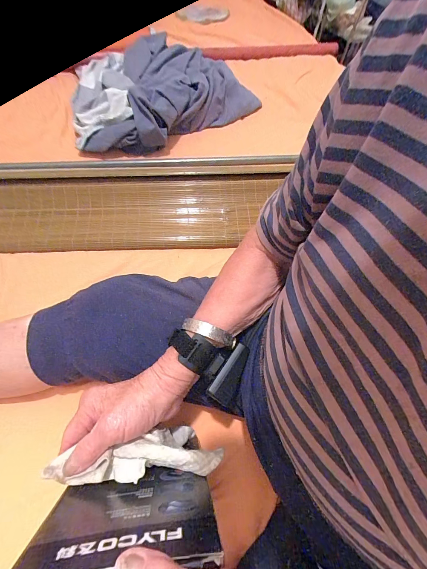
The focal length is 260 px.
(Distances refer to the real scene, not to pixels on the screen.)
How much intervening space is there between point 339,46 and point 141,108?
2.820 ft

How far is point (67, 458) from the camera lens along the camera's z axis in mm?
260

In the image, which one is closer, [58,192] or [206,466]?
[206,466]

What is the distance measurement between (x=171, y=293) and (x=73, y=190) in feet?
1.210

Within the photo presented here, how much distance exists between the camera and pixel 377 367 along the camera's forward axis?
0.518 ft

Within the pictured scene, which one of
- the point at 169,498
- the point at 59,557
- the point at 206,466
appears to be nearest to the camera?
the point at 59,557

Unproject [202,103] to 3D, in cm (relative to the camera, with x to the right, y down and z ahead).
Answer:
(-2.8, -47.0, 67.5)

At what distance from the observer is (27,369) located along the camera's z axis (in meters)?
0.334

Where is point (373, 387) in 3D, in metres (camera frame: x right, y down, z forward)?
(0.099, 0.064, 0.161)

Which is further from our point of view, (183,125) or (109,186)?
(183,125)

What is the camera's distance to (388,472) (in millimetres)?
150

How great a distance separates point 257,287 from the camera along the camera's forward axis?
1.008ft

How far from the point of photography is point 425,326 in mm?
133

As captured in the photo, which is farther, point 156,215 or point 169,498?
point 156,215

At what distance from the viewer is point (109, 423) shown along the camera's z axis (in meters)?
0.247

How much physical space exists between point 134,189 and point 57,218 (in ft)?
0.536

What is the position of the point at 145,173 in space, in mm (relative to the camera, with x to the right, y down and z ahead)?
(-147, -241, 566)

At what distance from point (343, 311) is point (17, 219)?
61.6 centimetres

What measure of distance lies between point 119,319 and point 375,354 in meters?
0.276

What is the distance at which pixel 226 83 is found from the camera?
0.689 metres

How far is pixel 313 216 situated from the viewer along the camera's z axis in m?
0.231

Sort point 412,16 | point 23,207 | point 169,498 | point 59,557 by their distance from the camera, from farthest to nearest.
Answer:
point 23,207 → point 169,498 → point 59,557 → point 412,16

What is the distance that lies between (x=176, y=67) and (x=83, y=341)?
2.661ft
